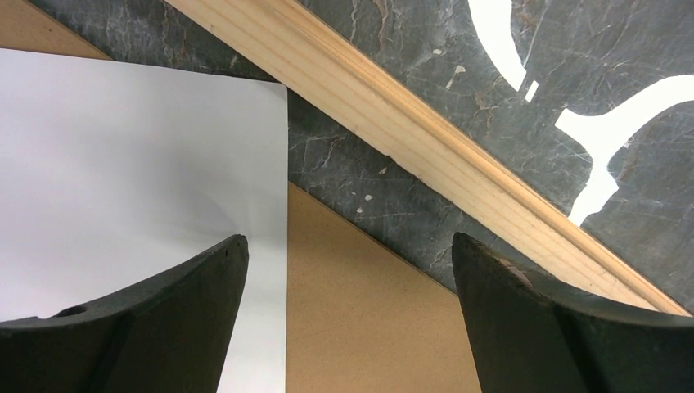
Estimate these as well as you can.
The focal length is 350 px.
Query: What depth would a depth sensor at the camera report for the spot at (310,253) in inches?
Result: ~6.4 inches.
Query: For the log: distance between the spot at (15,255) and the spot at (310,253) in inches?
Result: ~5.5 inches.
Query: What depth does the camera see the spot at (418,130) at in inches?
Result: ~4.5 inches.
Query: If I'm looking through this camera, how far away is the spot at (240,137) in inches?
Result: ~5.3 inches.
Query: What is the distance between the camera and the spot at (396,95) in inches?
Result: ~4.5 inches.
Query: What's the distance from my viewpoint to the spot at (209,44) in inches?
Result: ~4.8 inches.
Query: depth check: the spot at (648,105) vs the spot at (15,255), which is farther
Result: The spot at (15,255).
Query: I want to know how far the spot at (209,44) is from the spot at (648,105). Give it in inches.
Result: ~6.3 inches.
